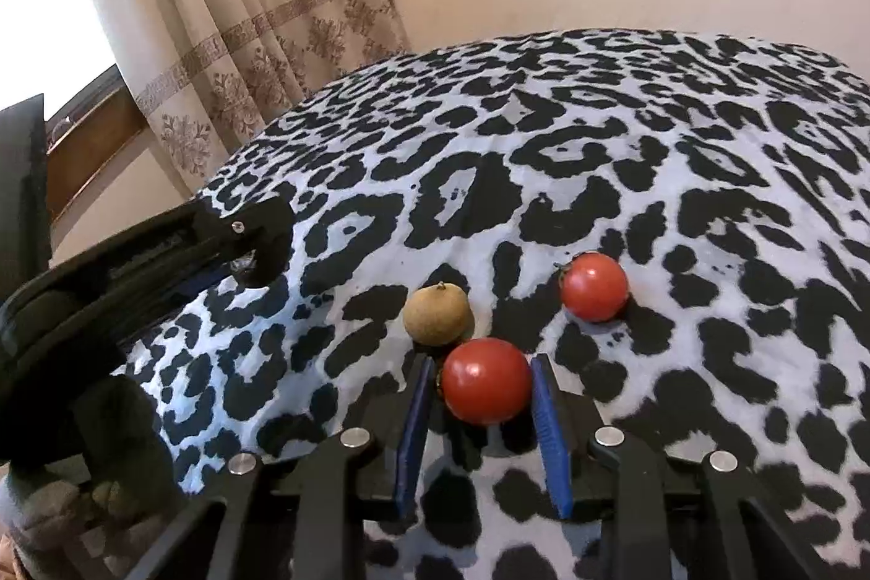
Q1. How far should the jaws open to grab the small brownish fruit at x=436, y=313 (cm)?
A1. About 2.8 cm.

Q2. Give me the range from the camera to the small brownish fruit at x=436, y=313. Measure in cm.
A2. About 15.0 cm.

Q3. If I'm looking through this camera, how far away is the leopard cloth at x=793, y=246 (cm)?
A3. About 13.8 cm.

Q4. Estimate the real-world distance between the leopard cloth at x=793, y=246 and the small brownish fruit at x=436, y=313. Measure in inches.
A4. About 6.8 in.

